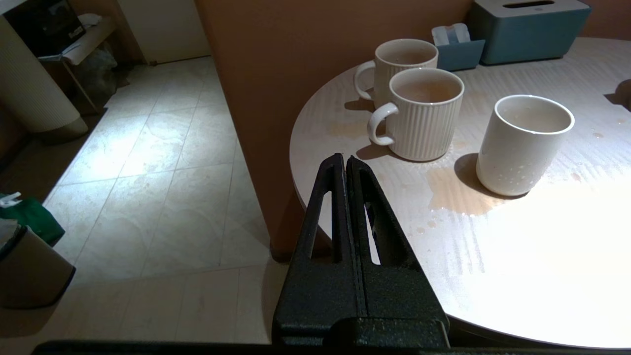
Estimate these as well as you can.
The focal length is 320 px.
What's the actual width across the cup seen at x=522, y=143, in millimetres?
79 mm or so.
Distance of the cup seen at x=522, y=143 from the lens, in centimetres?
Roughly 33.5 cm from the viewpoint.
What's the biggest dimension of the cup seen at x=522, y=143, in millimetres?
Around 121 mm, longest side.
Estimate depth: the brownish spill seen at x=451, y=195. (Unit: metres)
The camera is 0.402 m from the brownish spill seen at x=451, y=195.
